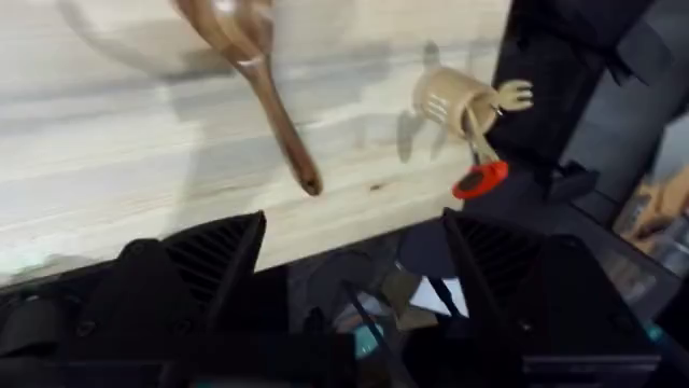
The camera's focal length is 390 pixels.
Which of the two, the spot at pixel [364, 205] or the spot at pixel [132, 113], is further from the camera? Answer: The spot at pixel [364, 205]
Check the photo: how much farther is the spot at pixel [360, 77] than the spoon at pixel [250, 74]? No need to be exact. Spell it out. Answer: Sixty millimetres
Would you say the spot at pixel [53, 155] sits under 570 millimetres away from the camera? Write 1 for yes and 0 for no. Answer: 1
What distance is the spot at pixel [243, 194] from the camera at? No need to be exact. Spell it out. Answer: Three hundred ninety-three millimetres
